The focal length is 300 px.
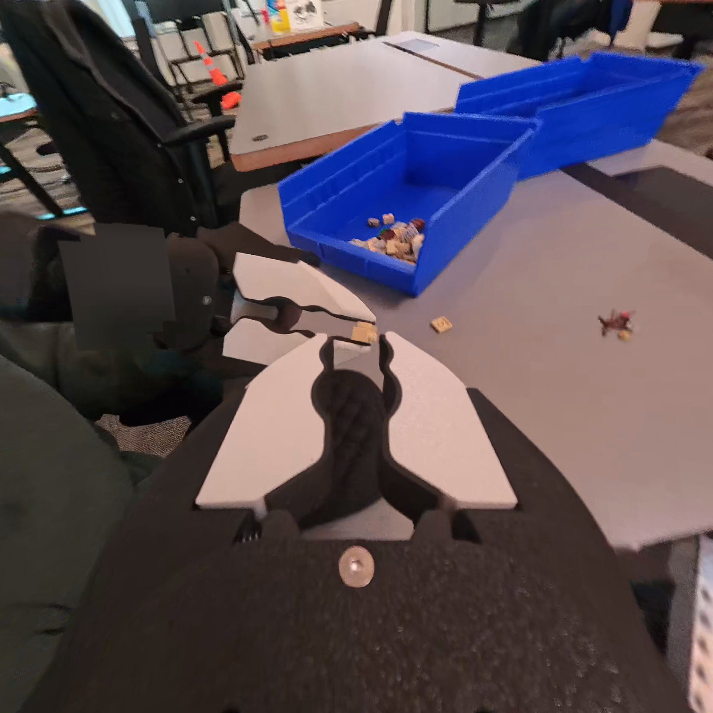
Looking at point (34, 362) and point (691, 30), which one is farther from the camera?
point (691, 30)

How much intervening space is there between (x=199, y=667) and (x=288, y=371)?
7.2 cm

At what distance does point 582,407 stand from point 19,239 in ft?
1.17

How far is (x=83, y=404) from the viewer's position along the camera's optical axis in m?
0.31

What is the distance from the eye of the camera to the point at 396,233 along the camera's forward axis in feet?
1.39

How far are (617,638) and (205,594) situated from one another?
2.48 inches

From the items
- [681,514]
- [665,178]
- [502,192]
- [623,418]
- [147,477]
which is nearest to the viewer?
[681,514]

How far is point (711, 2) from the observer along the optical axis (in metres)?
1.28

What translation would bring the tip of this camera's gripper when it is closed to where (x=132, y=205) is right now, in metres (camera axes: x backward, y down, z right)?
(-0.860, -0.496, -0.751)

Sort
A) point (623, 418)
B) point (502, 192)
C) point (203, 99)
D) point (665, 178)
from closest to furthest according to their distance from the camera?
point (623, 418) → point (502, 192) → point (665, 178) → point (203, 99)

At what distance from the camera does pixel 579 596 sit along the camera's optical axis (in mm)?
49

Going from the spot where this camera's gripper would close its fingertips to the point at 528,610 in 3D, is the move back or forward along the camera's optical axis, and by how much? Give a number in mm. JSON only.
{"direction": "back", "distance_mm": 99}

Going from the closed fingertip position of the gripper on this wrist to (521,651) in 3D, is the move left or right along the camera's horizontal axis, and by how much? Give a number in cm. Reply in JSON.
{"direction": "right", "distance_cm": 2.2}

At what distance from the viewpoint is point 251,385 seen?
95mm

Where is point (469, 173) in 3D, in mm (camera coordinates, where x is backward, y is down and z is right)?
(-477, -292, 180)

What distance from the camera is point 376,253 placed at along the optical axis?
338mm

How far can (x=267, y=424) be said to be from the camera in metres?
0.08

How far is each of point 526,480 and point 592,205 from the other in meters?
0.54

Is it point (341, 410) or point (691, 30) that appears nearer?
point (341, 410)

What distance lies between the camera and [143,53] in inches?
115.48

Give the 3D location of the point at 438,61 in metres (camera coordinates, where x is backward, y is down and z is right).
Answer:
(-0.883, -0.871, 0.241)

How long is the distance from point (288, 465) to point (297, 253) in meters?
0.16

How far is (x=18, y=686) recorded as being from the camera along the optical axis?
132 mm

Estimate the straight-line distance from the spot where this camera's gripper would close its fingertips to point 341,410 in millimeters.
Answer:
126

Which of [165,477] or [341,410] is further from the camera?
[341,410]

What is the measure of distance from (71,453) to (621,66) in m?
0.95

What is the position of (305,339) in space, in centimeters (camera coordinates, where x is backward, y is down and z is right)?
(-17.7, -1.0, -3.0)
